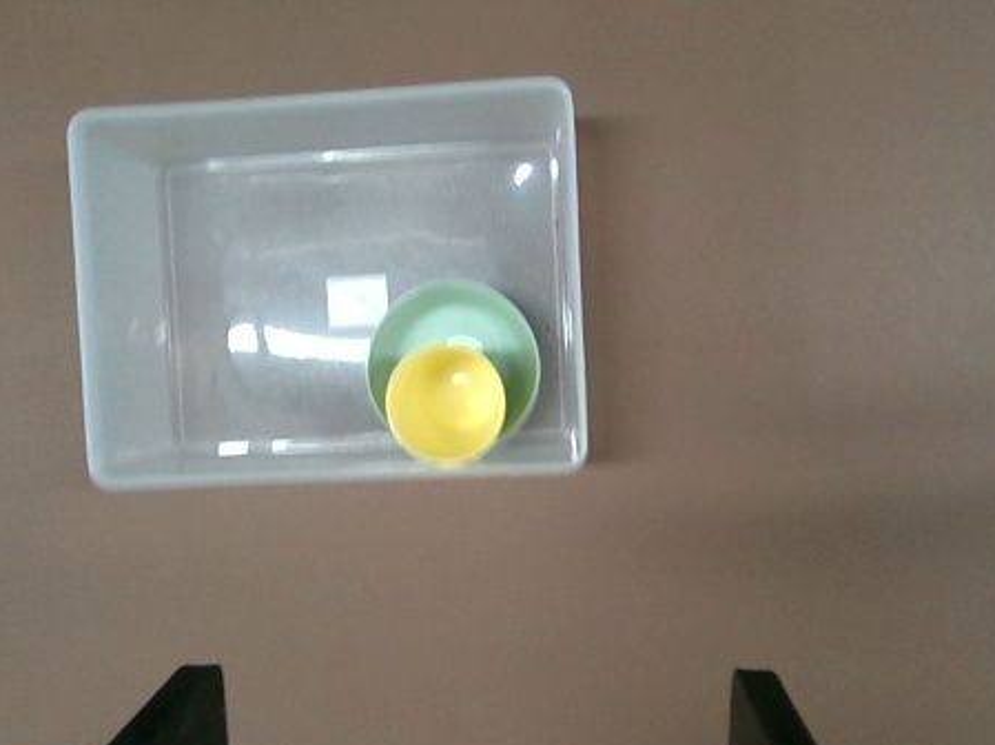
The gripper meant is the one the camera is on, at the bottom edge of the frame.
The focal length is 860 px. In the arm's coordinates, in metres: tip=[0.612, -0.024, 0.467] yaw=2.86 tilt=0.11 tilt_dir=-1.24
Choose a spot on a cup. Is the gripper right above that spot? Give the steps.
Cup: at (448, 404)
Going straight down, the gripper lands at: (560, 482)
Gap right in the picture ≈ -0.067 m
Gap up in the picture ≈ 0.059 m
Picture right, in the arm's axes = (cos(yaw), sin(yaw)) = (cos(2.86), sin(2.86)) = (-0.961, 0.278)
Picture up, in the arm's axes = (-sin(yaw), cos(yaw)) = (-0.278, -0.961)
Move = gap right × picture right + gap up × picture up = -0.067 × (-0.961, 0.278) + 0.059 × (-0.278, -0.961) = (0.048, -0.075) m
New position = tip + move = (0.612, -0.024) + (0.048, -0.075) = (0.660, -0.099) m
Distance to move = √(0.048² + (-0.075)²) = 0.089 m
Lined up (within 0.02 m)? 0.089 ≥ 0.02, so no
